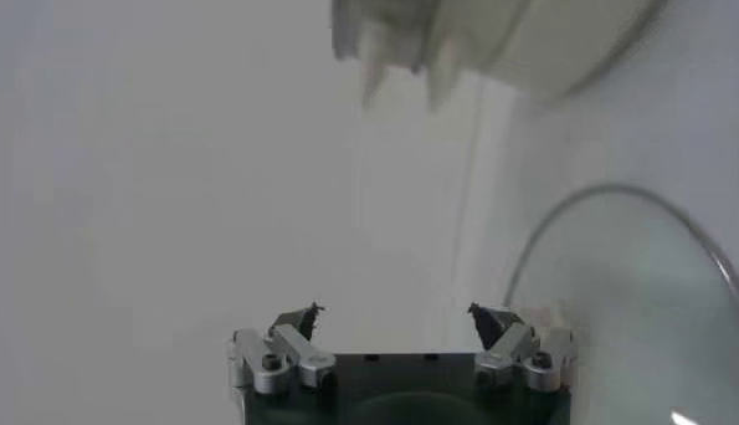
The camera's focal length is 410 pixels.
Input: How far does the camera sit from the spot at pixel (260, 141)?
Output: 65.5 cm
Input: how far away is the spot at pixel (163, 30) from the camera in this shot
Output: 64.1 cm
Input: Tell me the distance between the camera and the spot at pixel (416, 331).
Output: 68.9 cm
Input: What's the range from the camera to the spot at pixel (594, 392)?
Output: 26.3 cm
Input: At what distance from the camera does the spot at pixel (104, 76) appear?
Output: 63.3 cm
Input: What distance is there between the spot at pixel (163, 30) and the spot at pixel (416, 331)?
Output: 63.2 cm
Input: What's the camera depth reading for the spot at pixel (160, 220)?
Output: 64.4 cm
